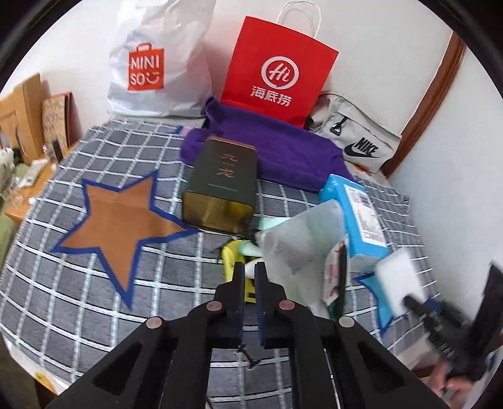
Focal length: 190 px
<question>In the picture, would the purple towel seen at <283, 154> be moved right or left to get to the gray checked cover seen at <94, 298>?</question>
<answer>left</answer>
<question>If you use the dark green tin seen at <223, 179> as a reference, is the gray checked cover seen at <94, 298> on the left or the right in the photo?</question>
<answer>left</answer>
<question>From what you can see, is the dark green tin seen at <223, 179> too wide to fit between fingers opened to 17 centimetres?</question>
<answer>no</answer>
